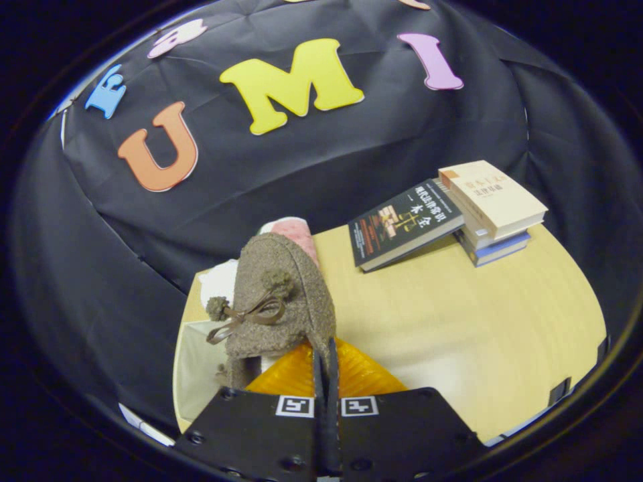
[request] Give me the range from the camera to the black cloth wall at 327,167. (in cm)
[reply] 62.8 cm
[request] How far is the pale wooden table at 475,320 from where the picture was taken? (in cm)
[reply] 30.4 cm
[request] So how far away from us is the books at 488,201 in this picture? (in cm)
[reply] 35.6 cm
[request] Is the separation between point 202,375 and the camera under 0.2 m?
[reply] Nope
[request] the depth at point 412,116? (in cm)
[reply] 51.5 cm
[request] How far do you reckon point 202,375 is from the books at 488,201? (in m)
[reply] 0.742 m
